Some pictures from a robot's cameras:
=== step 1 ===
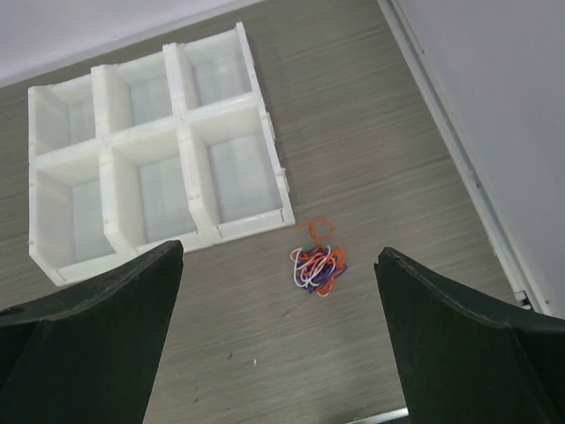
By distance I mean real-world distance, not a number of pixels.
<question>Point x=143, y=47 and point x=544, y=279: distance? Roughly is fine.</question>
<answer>My estimate is 0.76 m.</answer>
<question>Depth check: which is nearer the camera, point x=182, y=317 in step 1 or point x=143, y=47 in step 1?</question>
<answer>The nearer one is point x=182, y=317 in step 1.</answer>
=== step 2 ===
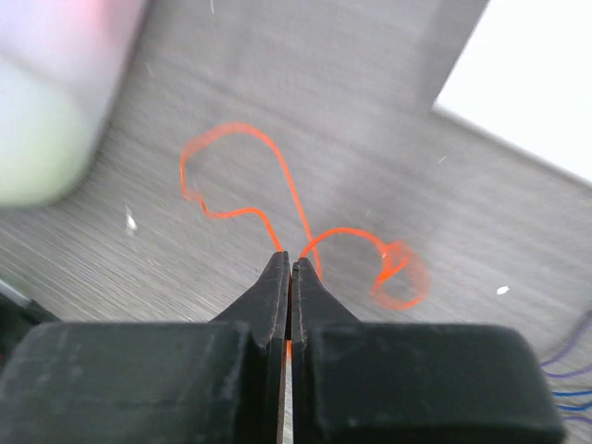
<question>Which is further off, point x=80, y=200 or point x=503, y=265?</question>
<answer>Point x=80, y=200, I'd say.</answer>
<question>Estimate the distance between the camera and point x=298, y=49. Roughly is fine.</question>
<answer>That's 0.27 m.</answer>
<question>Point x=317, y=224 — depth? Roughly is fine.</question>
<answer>That's 0.26 m.</answer>
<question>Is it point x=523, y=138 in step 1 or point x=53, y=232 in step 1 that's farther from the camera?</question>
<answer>Point x=53, y=232 in step 1 lies farther out.</answer>
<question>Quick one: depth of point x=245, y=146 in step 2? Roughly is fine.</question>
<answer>Its depth is about 0.27 m.</answer>
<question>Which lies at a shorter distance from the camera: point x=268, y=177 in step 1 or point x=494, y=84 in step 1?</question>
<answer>Looks like point x=494, y=84 in step 1.</answer>
